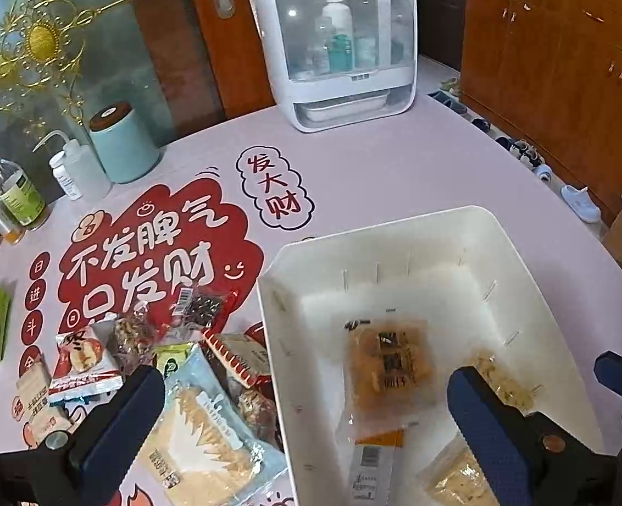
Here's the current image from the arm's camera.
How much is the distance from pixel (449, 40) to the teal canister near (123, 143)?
289.2cm.
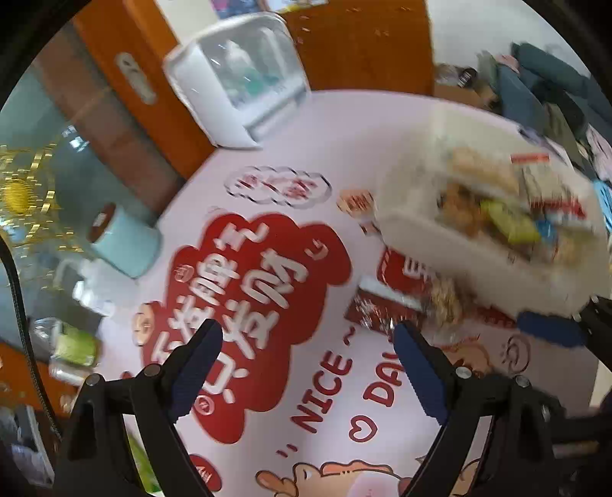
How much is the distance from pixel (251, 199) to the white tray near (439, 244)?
31.1cm.
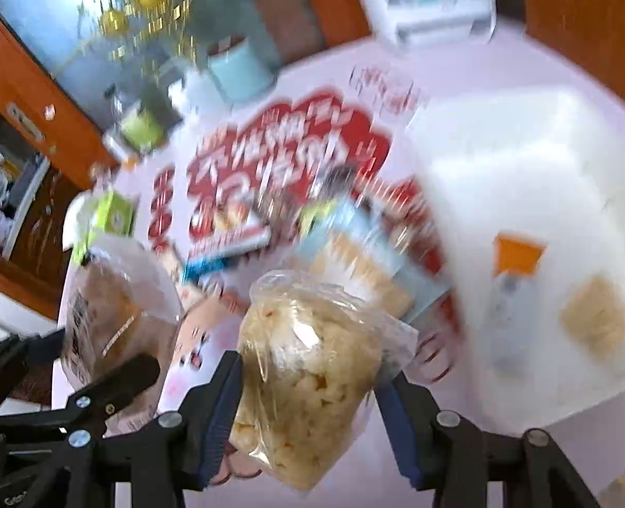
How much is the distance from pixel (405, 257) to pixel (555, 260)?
16.9cm.
